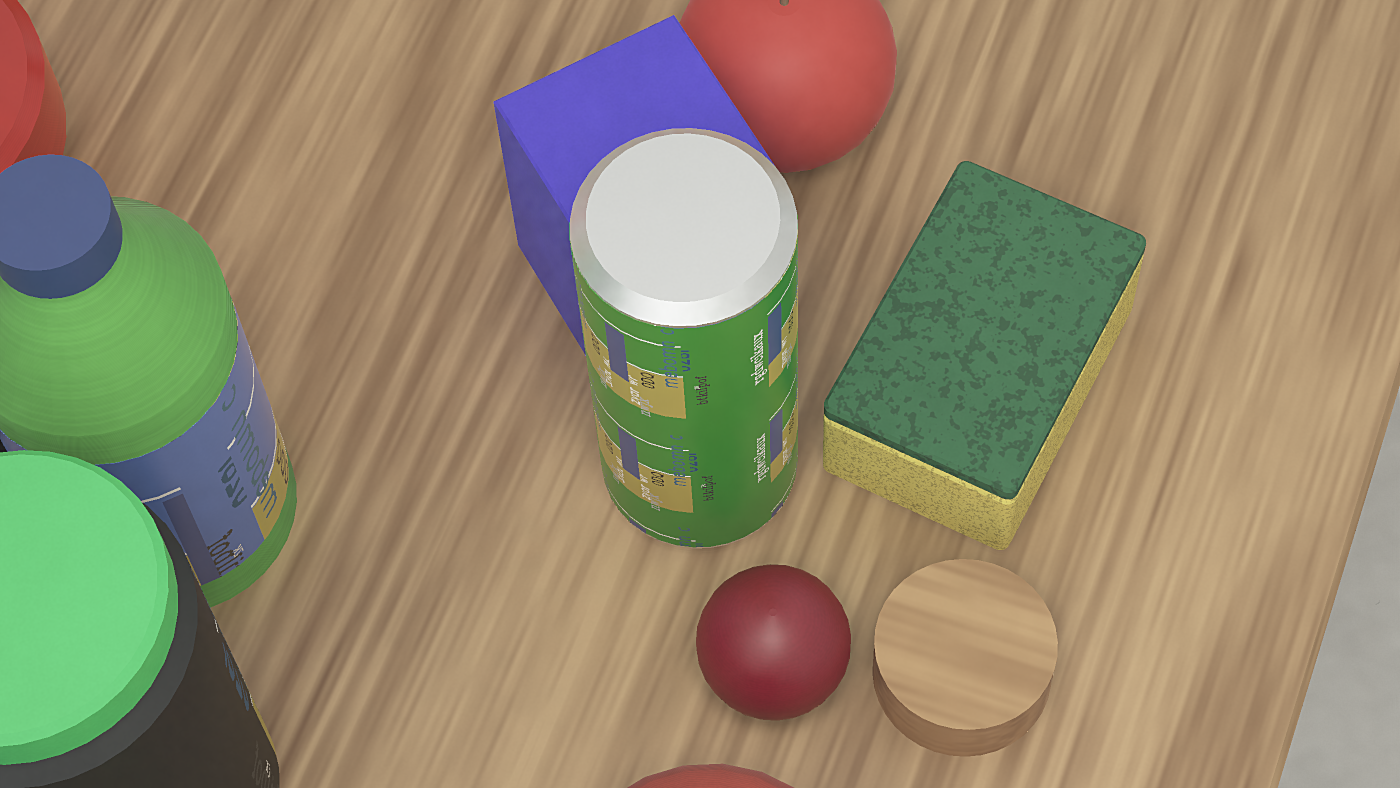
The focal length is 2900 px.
1. Tell me which of the cylinder at (964,657) and the spot at (83,5) sits nearer to the lens.
The cylinder at (964,657).
2. Depth estimate for the sponge at (981,354), please.
0.756m.
3. Can you estimate how far the sponge at (981,354) is from the cylinder at (964,657)?
0.080m.
